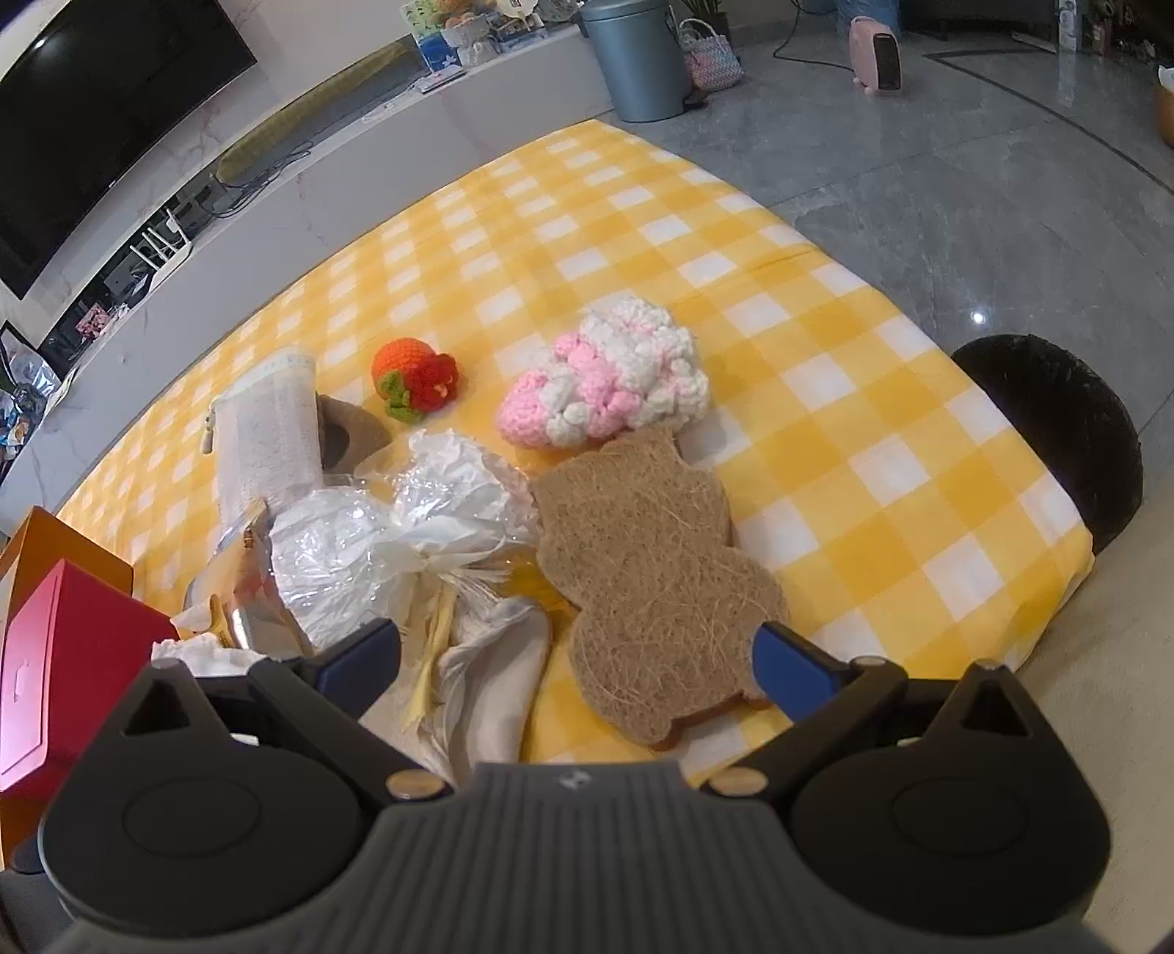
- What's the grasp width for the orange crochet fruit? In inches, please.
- The orange crochet fruit: about 1.9 inches.
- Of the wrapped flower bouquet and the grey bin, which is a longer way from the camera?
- The grey bin, by depth.
